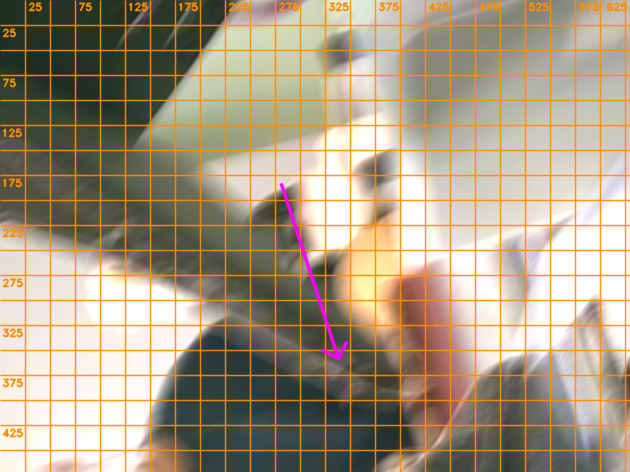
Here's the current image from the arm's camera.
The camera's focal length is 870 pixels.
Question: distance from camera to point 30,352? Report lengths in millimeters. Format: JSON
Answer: {"answer_mm": 2072}

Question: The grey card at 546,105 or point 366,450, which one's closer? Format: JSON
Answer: {"answer": "grey card at 546,105"}

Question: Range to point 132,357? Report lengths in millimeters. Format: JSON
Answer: {"answer_mm": 2022}

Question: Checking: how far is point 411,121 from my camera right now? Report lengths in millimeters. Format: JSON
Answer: {"answer_mm": 120}

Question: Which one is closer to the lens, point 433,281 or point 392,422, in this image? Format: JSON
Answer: {"answer": "point 433,281"}

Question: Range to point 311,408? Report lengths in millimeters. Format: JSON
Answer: {"answer_mm": 1173}

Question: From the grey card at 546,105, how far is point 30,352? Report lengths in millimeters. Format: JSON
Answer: {"answer_mm": 2067}

